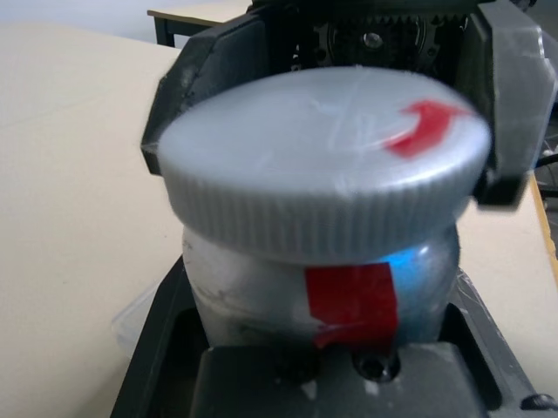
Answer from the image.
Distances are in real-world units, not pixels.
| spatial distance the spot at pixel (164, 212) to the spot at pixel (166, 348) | 24 centimetres |
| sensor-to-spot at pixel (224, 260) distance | 6 centimetres |
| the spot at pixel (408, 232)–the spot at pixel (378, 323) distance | 2 centimetres |
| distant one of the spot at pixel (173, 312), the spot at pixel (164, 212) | the spot at pixel (164, 212) |
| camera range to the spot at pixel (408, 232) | 6 centimetres |
